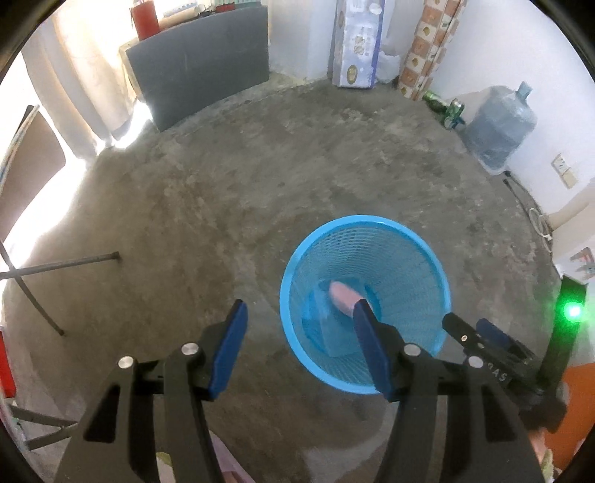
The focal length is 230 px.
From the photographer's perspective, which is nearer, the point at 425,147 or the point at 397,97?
the point at 425,147

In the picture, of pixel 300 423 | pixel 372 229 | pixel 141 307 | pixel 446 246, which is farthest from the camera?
pixel 446 246

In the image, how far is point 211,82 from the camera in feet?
2.175

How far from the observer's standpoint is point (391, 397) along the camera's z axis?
0.205ft

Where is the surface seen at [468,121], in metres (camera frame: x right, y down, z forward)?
(0.888, -0.670, 0.794)

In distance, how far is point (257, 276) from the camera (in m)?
0.500

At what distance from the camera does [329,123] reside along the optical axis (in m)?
0.714

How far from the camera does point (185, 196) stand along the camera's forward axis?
57.1cm

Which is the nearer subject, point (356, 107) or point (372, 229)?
point (372, 229)

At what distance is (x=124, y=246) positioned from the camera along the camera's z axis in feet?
1.646

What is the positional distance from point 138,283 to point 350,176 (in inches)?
25.43

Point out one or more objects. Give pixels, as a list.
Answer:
- blue mesh wastebasket (297, 260)
- dark grey board (200, 62)
- clear plastic box (330, 338)
- water jug (498, 122)

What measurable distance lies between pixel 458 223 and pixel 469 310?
10.64 inches

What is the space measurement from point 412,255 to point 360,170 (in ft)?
1.292

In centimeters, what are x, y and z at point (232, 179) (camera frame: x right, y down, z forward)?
(-18.2, -19.7, 59.8)

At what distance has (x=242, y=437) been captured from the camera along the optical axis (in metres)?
0.361

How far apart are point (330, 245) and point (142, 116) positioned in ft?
3.187

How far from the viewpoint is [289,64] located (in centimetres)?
80.6
